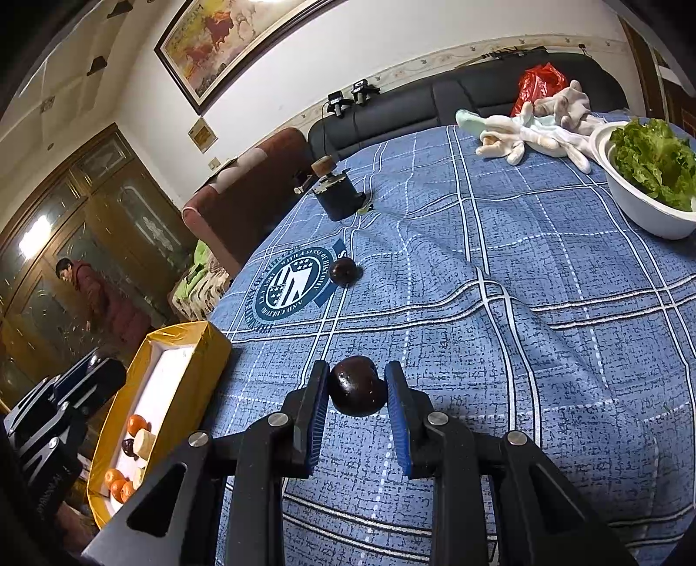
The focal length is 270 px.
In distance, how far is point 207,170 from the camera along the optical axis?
2118 mm

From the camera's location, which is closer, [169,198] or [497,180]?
[497,180]

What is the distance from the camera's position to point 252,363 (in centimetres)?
25.1

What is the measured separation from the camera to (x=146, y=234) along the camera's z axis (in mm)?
2286

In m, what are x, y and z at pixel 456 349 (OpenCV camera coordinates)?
(0.065, 0.032, 0.162)

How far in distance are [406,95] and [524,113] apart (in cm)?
109.8

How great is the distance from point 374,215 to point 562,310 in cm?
23.7

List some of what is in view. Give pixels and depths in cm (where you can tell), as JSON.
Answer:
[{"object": "blue plaid tabletop", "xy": [500, 305], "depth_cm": 13.8}, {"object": "small dark container", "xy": [337, 196], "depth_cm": 35.9}, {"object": "yellow box", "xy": [209, 348], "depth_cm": 24.5}, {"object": "white bowl", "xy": [631, 209]}, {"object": "round printed emblem", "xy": [292, 285], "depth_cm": 31.7}, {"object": "dark red coat", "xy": [105, 301]}]

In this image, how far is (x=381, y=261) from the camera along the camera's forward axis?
0.830 ft

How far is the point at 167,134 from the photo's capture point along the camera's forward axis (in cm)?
181.2

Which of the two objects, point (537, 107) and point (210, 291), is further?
point (210, 291)

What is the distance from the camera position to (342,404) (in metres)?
0.10

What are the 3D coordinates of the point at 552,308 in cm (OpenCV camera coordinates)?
(12.8, 0.5, 14.0)

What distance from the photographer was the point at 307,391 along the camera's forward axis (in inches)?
3.65

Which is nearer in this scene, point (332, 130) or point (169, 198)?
point (332, 130)

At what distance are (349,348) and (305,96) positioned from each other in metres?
1.80

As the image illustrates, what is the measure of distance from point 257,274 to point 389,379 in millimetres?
319

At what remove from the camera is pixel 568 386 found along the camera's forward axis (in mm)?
92
